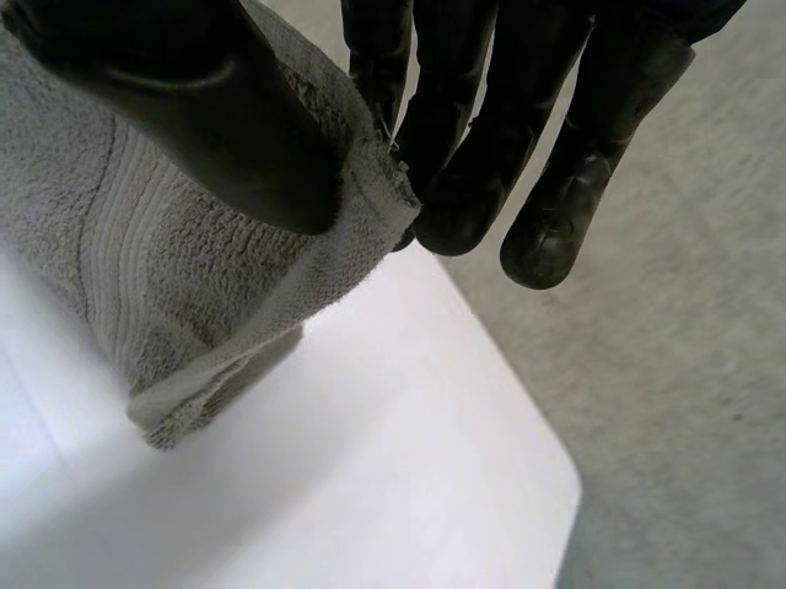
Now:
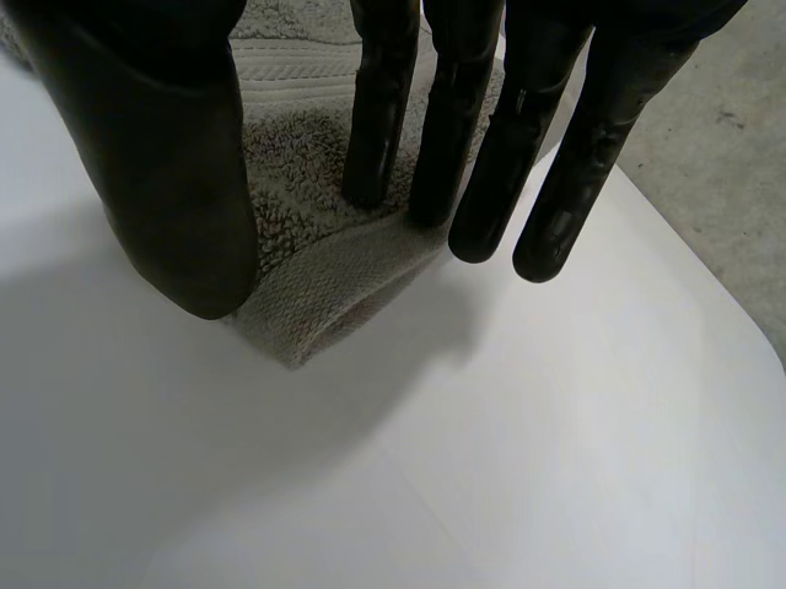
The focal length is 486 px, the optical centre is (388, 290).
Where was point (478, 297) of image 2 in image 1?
[253, 499]
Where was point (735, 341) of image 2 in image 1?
[523, 485]
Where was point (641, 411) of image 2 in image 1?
[364, 567]
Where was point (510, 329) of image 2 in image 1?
[270, 519]
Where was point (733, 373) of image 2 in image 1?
[499, 518]
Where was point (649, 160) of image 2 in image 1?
[500, 320]
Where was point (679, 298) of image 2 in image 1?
[472, 456]
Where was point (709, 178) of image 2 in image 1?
[541, 342]
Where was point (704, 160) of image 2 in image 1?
[538, 328]
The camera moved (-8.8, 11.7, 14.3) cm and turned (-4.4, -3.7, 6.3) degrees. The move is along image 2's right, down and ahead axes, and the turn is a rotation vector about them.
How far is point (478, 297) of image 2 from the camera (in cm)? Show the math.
Same point in image 1: (253, 499)
Lens distortion: small
With the camera's turn undone = (253, 499) rotated by (4.4, 3.7, -6.3) degrees = (310, 465)
Shift in x = 310 - 478 = -168 px
Pixels from centre = 310 - 388 = -78 px
Depth = (focal length * move right - pixels from centre * move ahead) / shift = (486 * (-8.8) - (-78) * 14.3) / (-168) = (-4276.8 - (-1115.4)) / (-168) = -3161.4 / (-168) = 18.8 cm
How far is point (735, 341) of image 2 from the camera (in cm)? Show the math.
Same point in image 1: (523, 485)
Lens distortion: small
With the camera's turn undone = (523, 485) rotated by (4.4, 3.7, -6.3) degrees = (572, 429)
Shift in x = 572 - 735 = -163 px
Pixels from centre = 572 - 388 = 184 px
Depth = (focal length * move right - pixels from centre * move ahead) / shift = (486 * (-8.8) - 184 * 14.3) / (-163) = (-4276.8 - 2631.2) / (-163) = -6908 / (-163) = 42.4 cm
